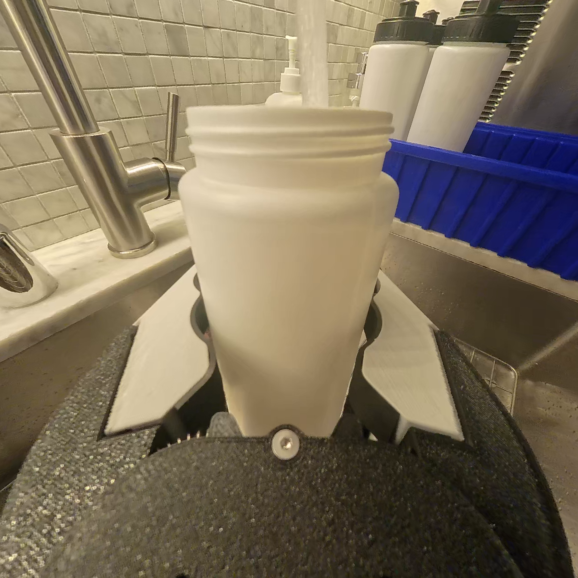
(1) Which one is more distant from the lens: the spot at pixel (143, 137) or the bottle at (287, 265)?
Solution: The spot at pixel (143, 137)
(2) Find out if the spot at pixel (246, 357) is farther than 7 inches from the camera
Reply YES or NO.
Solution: NO
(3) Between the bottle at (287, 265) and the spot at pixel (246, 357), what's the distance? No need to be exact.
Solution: 4 centimeters
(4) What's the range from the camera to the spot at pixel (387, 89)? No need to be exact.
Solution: 31 centimeters
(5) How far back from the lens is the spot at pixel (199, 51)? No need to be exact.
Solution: 32 centimeters
